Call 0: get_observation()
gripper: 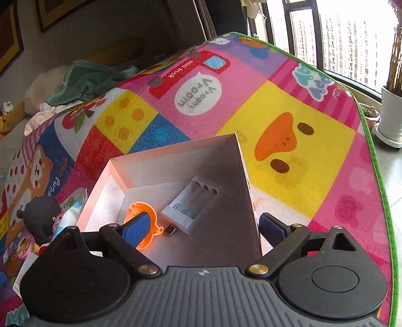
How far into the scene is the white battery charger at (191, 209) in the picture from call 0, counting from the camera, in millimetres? About 233 mm.
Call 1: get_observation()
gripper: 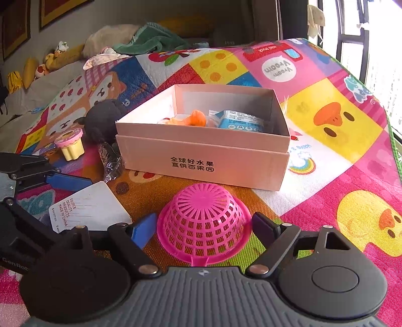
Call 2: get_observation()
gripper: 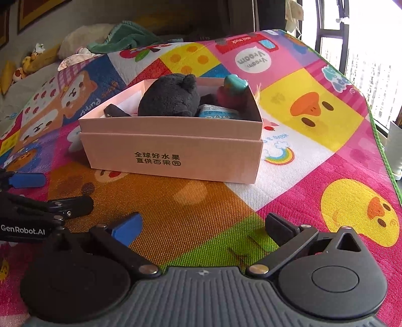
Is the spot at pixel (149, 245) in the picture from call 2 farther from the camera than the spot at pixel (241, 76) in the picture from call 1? No.
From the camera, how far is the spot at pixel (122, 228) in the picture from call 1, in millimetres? About 93 mm.
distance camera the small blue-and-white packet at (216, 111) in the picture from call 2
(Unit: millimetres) About 222 mm.
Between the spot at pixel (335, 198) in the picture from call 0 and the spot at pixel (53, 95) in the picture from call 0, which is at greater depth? The spot at pixel (53, 95) in the picture from call 0.
